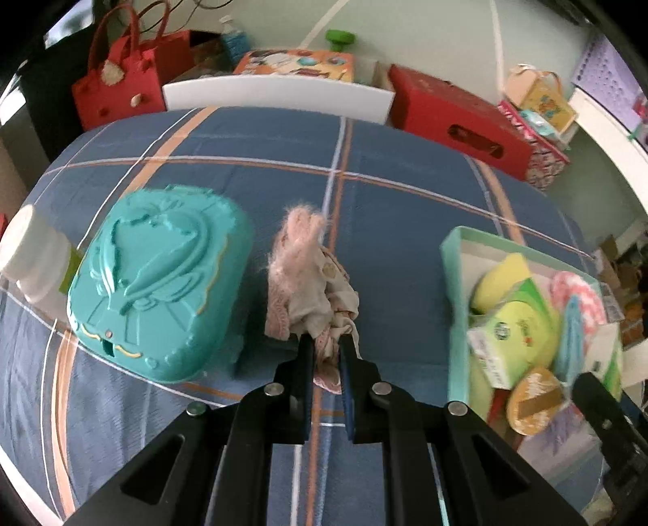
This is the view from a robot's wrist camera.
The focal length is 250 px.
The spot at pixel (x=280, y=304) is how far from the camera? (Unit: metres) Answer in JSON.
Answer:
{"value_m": 0.095}
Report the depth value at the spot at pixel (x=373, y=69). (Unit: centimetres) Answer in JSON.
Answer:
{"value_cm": 46.3}
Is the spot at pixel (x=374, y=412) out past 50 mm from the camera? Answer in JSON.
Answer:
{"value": true}
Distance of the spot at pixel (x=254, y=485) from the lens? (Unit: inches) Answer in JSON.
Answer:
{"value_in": 1.5}
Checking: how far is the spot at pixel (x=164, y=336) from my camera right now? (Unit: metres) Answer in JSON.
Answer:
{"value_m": 0.067}
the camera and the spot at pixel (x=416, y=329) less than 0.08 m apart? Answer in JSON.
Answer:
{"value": false}
